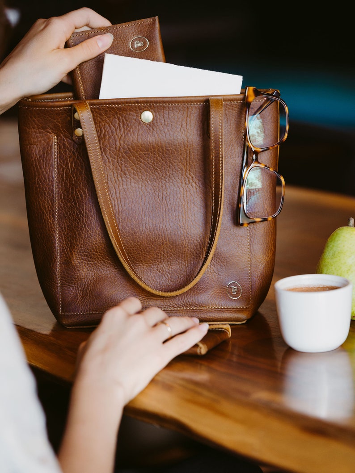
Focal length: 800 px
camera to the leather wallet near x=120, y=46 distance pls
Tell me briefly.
I'd estimate 863 millimetres.
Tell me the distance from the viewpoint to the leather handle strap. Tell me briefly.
About 818 millimetres from the camera.
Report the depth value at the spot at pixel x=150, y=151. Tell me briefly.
822 millimetres or so.
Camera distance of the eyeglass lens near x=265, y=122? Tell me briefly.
I'd estimate 822 millimetres.
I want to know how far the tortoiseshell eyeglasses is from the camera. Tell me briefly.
Its depth is about 828 millimetres.
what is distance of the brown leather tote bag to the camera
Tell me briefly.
It's 827 millimetres away.
